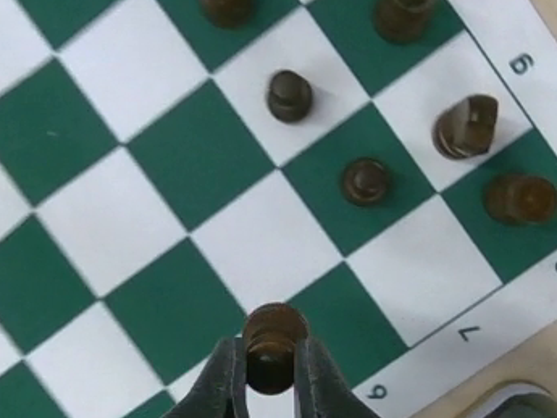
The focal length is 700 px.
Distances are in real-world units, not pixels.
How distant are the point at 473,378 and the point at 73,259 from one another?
0.140 meters

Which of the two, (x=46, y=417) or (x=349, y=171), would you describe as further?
(x=46, y=417)

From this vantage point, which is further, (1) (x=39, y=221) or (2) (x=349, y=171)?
(1) (x=39, y=221)

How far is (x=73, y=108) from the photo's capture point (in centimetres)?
23.6

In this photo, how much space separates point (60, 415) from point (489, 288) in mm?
153

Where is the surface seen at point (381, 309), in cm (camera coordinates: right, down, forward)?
(3.4, 3.3, 23.1)

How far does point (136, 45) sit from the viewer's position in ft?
0.770

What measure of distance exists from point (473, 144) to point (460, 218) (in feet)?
0.134

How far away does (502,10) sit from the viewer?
22.6cm

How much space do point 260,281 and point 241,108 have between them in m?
0.057

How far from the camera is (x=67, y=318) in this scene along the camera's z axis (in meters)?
0.238

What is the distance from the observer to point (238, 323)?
0.768ft

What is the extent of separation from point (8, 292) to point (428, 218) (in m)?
0.144

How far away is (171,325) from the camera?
0.772ft

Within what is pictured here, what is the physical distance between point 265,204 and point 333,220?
0.023 metres

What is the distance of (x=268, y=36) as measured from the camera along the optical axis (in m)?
0.232

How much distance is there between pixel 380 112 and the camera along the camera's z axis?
0.230m

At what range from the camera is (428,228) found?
0.229 metres

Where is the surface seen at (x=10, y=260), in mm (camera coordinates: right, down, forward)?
(-92, 18, 239)

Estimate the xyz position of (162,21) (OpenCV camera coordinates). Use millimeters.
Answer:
(-38, -60, 234)
